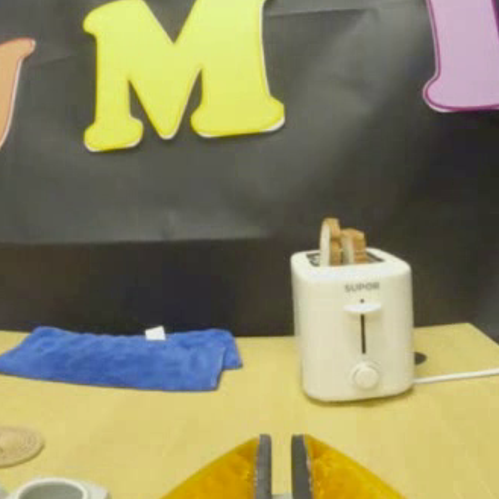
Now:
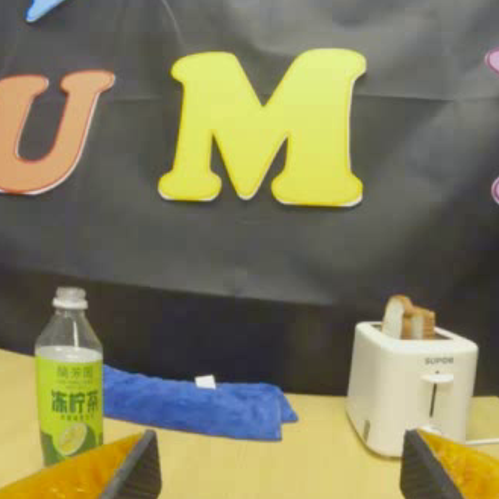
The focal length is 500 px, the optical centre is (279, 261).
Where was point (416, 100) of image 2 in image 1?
[331, 13]
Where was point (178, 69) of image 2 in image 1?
[89, 22]
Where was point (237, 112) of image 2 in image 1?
[149, 53]
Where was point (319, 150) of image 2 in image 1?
[234, 77]
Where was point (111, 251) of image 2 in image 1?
[49, 212]
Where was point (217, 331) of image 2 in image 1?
[160, 279]
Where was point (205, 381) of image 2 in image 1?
[154, 333]
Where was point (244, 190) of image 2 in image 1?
[165, 129]
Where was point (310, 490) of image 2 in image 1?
[229, 439]
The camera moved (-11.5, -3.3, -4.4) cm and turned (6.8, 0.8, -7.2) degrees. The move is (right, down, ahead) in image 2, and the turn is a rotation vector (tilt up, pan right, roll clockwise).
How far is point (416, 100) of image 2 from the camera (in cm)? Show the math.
Match in image 1: (331, 13)
Lens distortion: too large to triangulate
Depth by eye ≈ 80.7 cm
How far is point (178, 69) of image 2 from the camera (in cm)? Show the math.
Match in image 1: (89, 22)
Lens distortion: too large to triangulate
Depth by eye ≈ 91.8 cm
